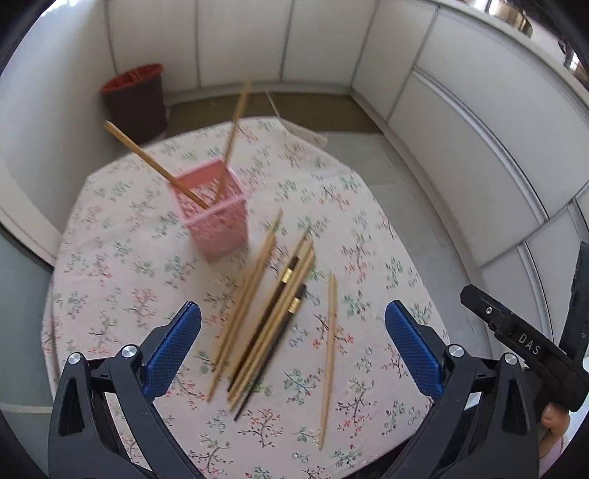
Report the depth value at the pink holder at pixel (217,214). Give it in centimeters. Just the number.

22.9

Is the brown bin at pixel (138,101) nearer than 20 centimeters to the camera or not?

Nope

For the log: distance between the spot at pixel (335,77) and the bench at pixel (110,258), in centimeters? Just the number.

127.6

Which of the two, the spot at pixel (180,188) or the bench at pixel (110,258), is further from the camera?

bench at pixel (110,258)

